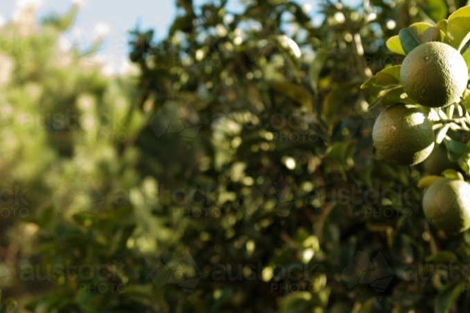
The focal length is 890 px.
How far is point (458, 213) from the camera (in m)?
0.89
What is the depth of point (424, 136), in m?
0.86
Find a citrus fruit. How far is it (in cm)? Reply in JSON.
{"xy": [434, 74], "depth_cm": 80.3}
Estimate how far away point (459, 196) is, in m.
0.89
